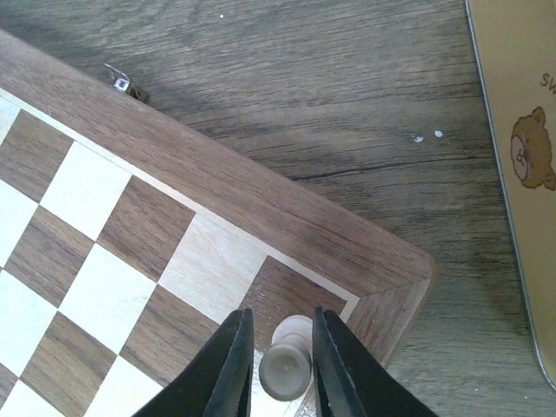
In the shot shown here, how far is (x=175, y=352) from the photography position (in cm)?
12.0

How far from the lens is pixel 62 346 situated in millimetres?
128

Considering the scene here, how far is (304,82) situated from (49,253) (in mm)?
126

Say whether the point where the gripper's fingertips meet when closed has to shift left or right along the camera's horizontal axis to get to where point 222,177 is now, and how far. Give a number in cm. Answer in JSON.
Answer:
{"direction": "left", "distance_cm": 2.1}

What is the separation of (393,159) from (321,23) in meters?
0.07

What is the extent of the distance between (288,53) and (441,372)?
0.14m

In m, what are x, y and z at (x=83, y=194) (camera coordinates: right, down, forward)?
(-0.076, -0.006, 0.133)

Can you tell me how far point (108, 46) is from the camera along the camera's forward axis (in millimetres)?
167

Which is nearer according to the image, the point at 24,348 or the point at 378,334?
the point at 378,334

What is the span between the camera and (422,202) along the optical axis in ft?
0.44

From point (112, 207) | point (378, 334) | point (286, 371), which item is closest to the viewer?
point (286, 371)

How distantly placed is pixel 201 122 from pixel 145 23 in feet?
0.20

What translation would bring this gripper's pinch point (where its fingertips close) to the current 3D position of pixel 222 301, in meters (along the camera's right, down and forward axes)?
(-0.020, -0.002, 0.024)

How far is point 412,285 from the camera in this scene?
0.11 metres

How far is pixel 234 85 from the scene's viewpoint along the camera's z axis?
6.02 inches

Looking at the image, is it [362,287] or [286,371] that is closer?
[286,371]

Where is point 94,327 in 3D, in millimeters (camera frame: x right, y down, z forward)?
(-68, 45, 126)

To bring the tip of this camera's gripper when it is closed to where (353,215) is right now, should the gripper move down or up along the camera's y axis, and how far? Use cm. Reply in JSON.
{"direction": "up", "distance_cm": 3.2}

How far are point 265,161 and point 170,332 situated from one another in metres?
0.08

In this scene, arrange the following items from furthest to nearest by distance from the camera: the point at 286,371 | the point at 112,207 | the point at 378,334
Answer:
the point at 112,207 → the point at 378,334 → the point at 286,371

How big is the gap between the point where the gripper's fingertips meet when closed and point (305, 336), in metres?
0.01

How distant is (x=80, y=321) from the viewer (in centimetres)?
12.8

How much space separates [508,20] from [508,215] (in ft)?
0.22

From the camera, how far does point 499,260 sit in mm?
127

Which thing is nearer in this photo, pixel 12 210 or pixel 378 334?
pixel 378 334

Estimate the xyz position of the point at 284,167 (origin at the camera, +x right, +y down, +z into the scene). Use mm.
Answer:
(3, -18, 145)

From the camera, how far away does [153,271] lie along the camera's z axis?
0.409 feet
